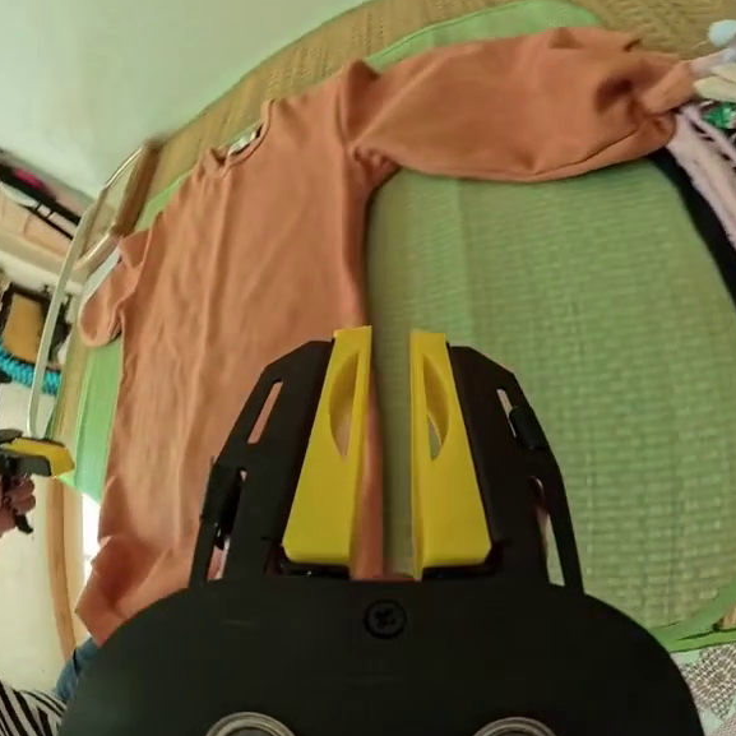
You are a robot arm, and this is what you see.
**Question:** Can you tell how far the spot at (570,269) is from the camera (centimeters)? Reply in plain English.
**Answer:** 23.8cm, roughly.

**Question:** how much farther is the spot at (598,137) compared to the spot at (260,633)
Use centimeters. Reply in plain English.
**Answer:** Approximately 15.4cm.

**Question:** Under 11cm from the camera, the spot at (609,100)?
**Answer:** no

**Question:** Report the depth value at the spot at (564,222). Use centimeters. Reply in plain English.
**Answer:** It's roughly 24.6cm from the lens.

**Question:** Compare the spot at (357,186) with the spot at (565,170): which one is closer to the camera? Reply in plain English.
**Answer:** I'd say the spot at (565,170).

